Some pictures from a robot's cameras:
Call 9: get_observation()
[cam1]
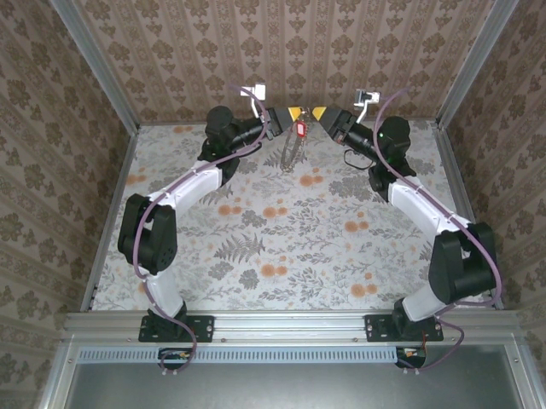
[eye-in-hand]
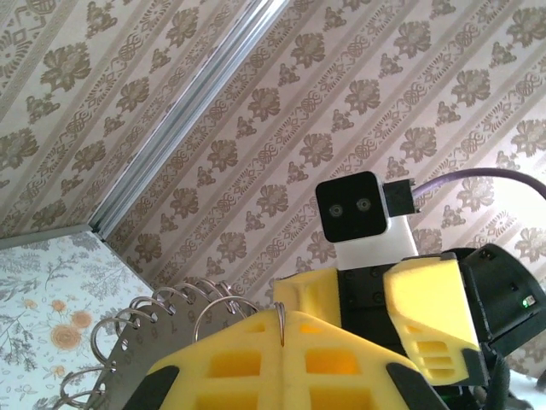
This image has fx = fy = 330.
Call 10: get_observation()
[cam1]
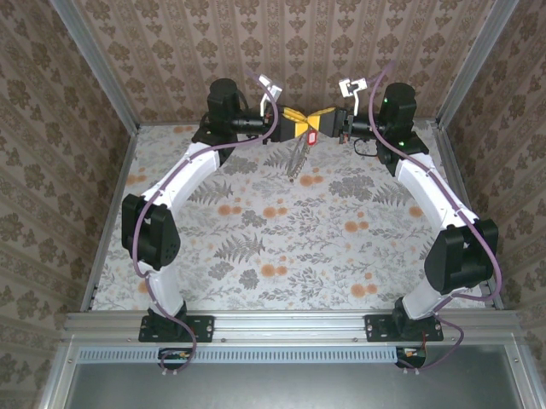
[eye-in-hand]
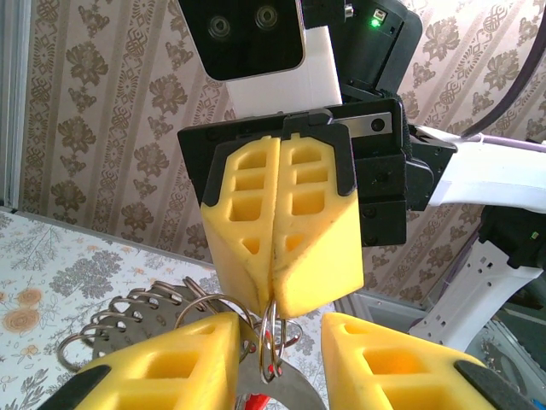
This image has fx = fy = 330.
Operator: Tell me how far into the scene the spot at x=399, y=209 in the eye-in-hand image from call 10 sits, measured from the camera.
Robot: The camera is separated from the spot at x=399, y=209 in the eye-in-hand image from call 10 by 15.4 centimeters.
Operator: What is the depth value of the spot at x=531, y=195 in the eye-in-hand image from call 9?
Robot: In camera coordinates, the spot at x=531, y=195 in the eye-in-hand image from call 9 has a depth of 60.6 centimeters.
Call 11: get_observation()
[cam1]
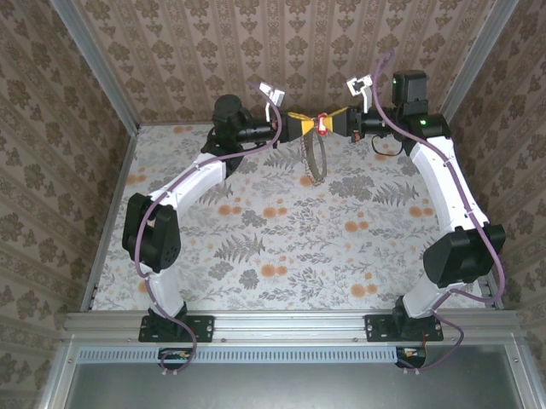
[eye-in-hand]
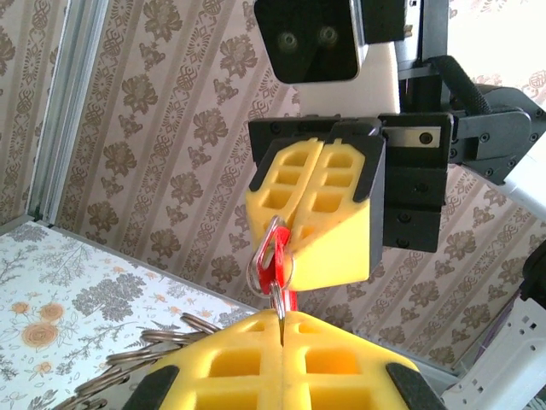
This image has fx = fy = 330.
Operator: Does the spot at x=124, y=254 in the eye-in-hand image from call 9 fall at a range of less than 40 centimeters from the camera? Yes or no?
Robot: No
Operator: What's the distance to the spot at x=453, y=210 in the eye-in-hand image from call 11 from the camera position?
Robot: The estimated depth of the spot at x=453, y=210 in the eye-in-hand image from call 11 from the camera is 66.4 centimeters.
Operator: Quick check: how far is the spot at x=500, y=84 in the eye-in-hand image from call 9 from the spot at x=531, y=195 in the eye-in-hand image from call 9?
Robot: The 3D distance between the spot at x=500, y=84 in the eye-in-hand image from call 9 and the spot at x=531, y=195 in the eye-in-hand image from call 9 comes to 21.0 centimeters.
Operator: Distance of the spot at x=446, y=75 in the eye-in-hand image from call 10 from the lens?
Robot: The spot at x=446, y=75 in the eye-in-hand image from call 10 appears at a camera distance of 61.8 centimeters.
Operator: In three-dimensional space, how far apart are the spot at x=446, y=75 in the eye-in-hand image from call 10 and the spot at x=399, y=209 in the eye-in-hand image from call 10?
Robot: Taking depth into account, the spot at x=446, y=75 in the eye-in-hand image from call 10 and the spot at x=399, y=209 in the eye-in-hand image from call 10 are 58.7 centimeters apart.
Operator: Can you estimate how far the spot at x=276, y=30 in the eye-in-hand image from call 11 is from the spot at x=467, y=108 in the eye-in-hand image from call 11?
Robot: The vector from the spot at x=467, y=108 in the eye-in-hand image from call 11 to the spot at x=276, y=30 in the eye-in-hand image from call 11 has a length of 14.9 centimeters.
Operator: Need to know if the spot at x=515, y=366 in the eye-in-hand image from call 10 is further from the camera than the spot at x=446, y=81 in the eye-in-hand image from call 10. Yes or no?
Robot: Yes
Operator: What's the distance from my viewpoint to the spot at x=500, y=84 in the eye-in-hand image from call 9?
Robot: The camera is separated from the spot at x=500, y=84 in the eye-in-hand image from call 9 by 59.9 centimeters.
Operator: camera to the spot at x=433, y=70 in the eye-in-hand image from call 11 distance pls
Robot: The spot at x=433, y=70 in the eye-in-hand image from call 11 sits 22.4 centimeters from the camera.
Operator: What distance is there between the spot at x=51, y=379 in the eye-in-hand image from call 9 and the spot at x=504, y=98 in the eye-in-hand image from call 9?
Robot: Measured in 3D, the distance from the spot at x=51, y=379 in the eye-in-hand image from call 9 to the spot at x=504, y=98 in the eye-in-hand image from call 9 is 82.7 centimeters.
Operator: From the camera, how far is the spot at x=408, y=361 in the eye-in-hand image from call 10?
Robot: The spot at x=408, y=361 in the eye-in-hand image from call 10 is at a depth of 7.0 centimeters.
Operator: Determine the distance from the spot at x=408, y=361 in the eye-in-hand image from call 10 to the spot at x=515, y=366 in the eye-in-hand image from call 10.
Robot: The 3D distance between the spot at x=408, y=361 in the eye-in-hand image from call 10 and the spot at x=515, y=366 in the eye-in-hand image from call 10 comes to 98.3 centimeters.
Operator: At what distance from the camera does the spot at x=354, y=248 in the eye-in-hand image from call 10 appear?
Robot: The camera sees the spot at x=354, y=248 in the eye-in-hand image from call 10 at a depth of 9.9 centimeters.
